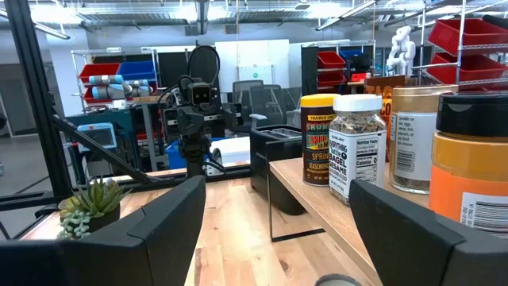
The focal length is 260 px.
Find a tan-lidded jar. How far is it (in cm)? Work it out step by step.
Location: (415, 100)
Edge pixels: (418, 192), (425, 87)
Size in pixels = √((425 - 418)² + (192 - 87)²) = 105 px
Actual size ≈ 10.8 cm
Depth = focal length · actual size / size in pixels = 260 · 10.8 / 105 = 26.7 cm
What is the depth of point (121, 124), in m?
2.487
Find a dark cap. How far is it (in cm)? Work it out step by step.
Location: (471, 111)
Edge pixels: (471, 91), (471, 135)
Size in pixels = 135 - 91 = 44 px
Actual size ≈ 2.3 cm
Depth = focal length · actual size / size in pixels = 260 · 2.3 / 44 = 13.6 cm
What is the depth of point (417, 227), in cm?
6.9
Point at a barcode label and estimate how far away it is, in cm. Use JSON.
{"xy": [484, 215], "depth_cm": 13.5}
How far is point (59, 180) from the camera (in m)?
0.687
